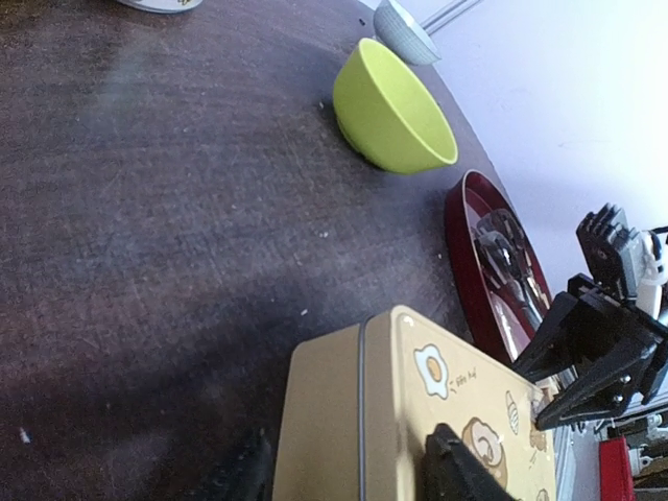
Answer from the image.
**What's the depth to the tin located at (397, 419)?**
3.3 inches

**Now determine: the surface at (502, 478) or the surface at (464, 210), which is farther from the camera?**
The surface at (464, 210)

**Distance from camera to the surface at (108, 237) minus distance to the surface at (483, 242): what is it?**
-7.6 inches

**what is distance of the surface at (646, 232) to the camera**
5.8 inches

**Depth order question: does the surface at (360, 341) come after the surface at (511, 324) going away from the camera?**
No

